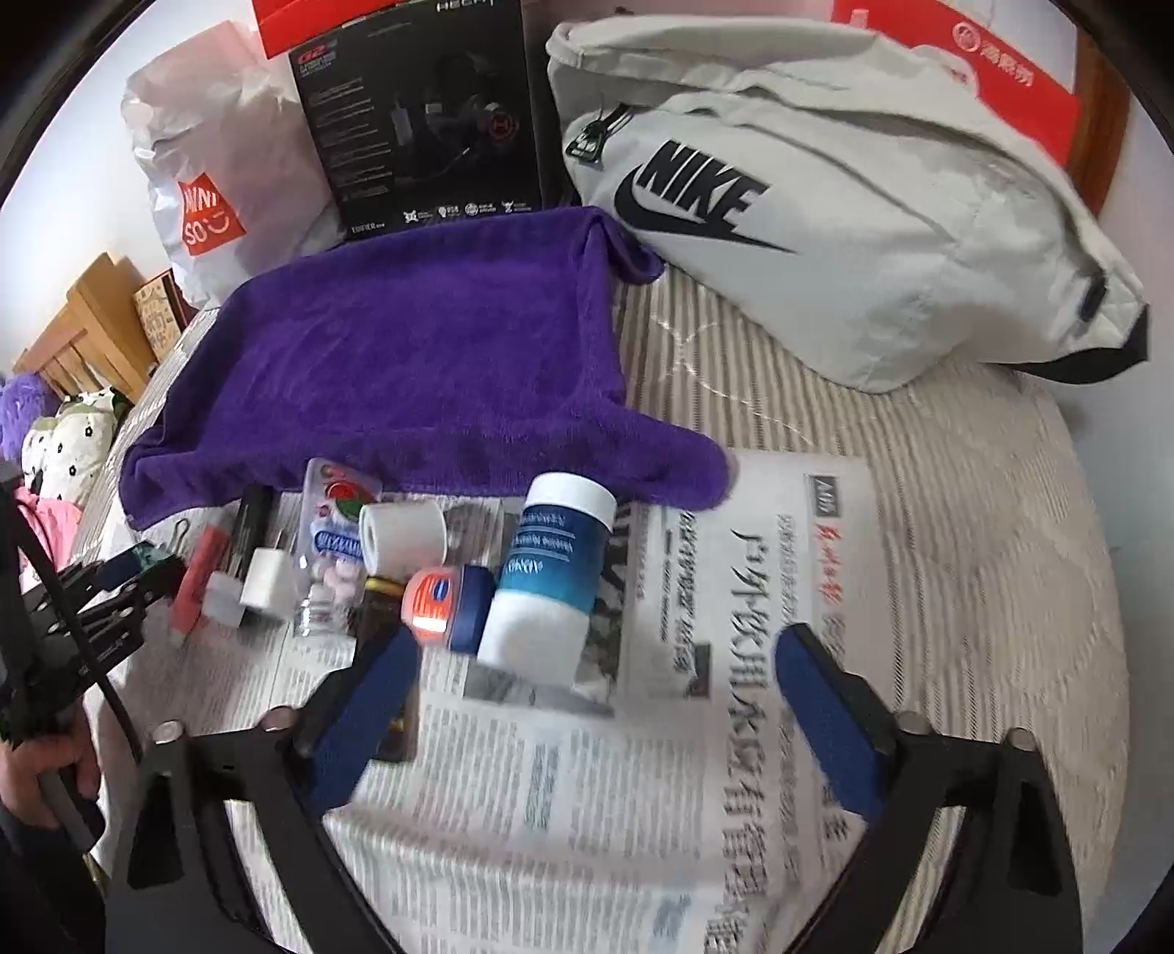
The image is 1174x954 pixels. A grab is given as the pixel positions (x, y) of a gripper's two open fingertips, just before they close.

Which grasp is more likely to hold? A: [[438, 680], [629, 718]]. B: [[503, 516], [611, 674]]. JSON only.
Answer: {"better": "B", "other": "slips"}

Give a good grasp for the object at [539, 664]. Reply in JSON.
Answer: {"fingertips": [[487, 571], [627, 605]]}

